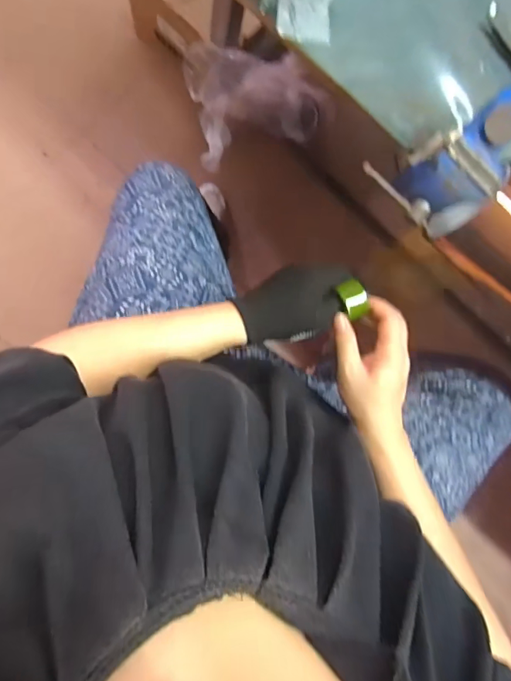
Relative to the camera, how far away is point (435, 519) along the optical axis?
0.457 meters

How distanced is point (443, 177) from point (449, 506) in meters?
0.416

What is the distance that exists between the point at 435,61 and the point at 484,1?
0.099 metres

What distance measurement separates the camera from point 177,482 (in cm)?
24.1

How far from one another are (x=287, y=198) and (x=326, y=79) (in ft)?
2.084

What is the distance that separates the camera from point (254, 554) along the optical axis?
233 millimetres

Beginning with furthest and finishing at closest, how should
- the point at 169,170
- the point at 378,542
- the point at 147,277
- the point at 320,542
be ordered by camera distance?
the point at 169,170 > the point at 147,277 > the point at 378,542 > the point at 320,542

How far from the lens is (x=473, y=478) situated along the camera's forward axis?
0.601 m

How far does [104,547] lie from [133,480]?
0.154ft

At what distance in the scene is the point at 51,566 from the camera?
0.172 metres

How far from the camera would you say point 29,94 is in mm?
971

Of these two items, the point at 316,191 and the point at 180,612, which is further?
the point at 316,191

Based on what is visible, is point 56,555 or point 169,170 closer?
point 56,555

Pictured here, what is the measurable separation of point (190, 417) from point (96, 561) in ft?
0.358

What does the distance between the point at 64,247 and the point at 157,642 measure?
1012mm

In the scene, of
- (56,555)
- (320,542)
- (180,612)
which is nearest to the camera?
(56,555)

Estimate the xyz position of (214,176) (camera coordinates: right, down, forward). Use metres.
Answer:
(-0.103, -0.419, 1.022)

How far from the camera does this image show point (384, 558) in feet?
0.953

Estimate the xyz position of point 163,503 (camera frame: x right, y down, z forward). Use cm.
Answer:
(-4.6, 7.5, 22.9)

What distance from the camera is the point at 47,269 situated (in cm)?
104.4

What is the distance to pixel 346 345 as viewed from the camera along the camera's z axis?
1.484ft

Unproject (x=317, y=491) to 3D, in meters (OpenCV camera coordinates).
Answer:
(0.039, 0.091, 0.305)

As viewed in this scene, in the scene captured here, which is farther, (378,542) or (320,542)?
(378,542)
